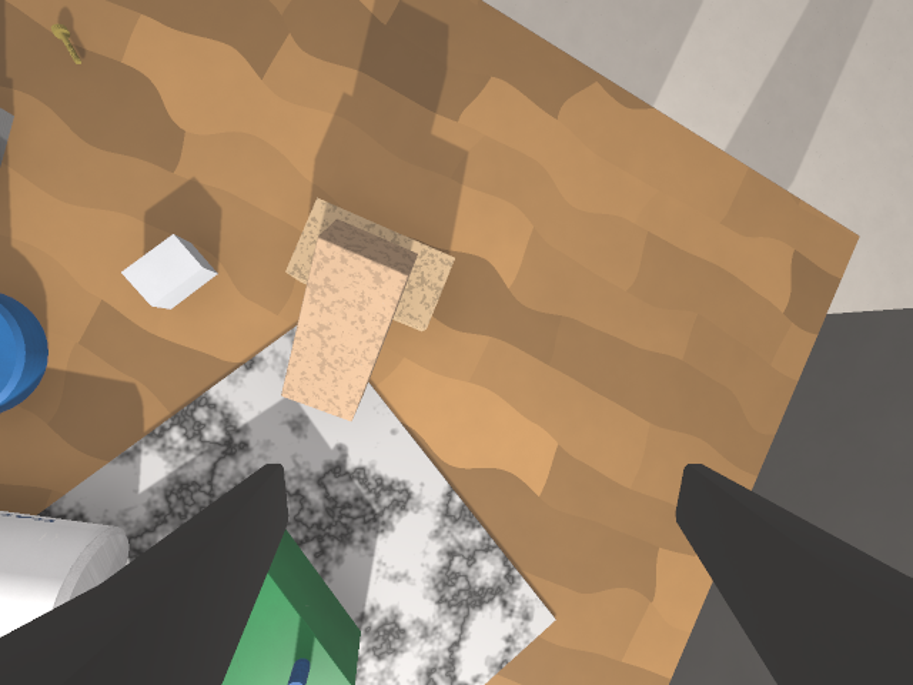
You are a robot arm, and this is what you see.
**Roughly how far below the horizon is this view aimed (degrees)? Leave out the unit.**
82

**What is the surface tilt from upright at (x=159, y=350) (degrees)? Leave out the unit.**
90

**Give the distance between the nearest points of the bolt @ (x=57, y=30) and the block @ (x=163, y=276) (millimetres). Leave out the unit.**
145

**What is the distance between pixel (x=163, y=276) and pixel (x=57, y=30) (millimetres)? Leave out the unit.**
191

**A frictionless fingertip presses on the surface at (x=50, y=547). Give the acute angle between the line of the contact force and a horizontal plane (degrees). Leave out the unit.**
31

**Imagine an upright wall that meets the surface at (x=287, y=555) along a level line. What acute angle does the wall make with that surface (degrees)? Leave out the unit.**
0

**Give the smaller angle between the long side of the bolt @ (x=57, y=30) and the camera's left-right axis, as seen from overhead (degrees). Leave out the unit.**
61

